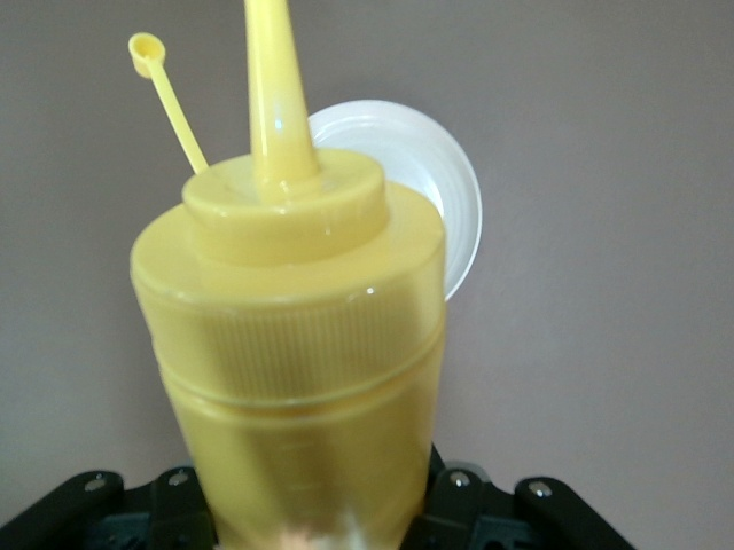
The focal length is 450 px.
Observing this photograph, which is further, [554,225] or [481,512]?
[554,225]

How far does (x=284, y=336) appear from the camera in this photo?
0.064 m

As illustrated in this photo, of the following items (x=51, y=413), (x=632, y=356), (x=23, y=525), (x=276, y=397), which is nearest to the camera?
(x=276, y=397)

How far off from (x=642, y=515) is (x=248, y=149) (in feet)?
1.546

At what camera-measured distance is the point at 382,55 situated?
397 mm

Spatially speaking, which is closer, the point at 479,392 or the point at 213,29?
the point at 479,392

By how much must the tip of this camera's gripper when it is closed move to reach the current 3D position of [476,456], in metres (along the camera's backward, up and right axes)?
(-0.224, -0.098, 0.104)

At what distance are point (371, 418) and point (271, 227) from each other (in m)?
0.036

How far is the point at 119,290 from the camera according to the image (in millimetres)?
436

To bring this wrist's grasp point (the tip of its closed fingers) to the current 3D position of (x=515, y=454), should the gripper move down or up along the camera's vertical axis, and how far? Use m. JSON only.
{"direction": "down", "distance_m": 0.094}

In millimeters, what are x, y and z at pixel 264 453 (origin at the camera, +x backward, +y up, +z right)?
(-73, -29, -17)

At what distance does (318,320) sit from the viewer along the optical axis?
0.065 metres

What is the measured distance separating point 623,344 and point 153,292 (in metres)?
0.394

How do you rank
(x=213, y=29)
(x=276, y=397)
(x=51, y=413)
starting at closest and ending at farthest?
(x=276, y=397) < (x=213, y=29) < (x=51, y=413)

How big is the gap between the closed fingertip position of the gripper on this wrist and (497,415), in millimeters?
260

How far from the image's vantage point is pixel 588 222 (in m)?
0.374

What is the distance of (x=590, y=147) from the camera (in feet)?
1.223

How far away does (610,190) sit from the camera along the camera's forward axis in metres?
0.371

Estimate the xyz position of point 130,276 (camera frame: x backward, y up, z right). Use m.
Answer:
(-0.434, 0.000, -0.236)

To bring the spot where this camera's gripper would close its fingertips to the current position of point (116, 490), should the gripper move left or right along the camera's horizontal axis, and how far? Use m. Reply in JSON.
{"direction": "left", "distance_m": 0.050}

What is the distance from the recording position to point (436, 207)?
13.59 inches

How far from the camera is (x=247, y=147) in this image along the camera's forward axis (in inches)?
16.37

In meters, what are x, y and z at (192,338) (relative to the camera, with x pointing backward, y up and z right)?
(-0.066, -0.009, -0.026)

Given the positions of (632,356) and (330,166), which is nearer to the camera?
(330,166)

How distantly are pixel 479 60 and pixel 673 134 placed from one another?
6.79 inches

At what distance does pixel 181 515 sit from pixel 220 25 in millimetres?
445

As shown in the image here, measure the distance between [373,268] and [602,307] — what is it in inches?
14.05
